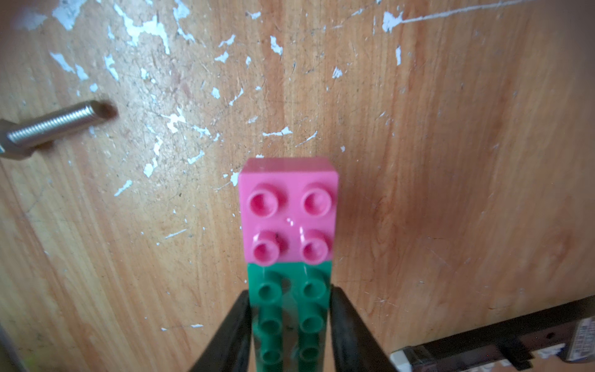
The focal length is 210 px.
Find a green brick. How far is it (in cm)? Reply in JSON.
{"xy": [288, 287], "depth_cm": 8.0}
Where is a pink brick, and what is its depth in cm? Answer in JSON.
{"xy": [288, 188], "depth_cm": 6.8}
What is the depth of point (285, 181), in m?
0.067
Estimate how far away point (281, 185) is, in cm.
6.7
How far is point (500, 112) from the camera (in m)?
0.163
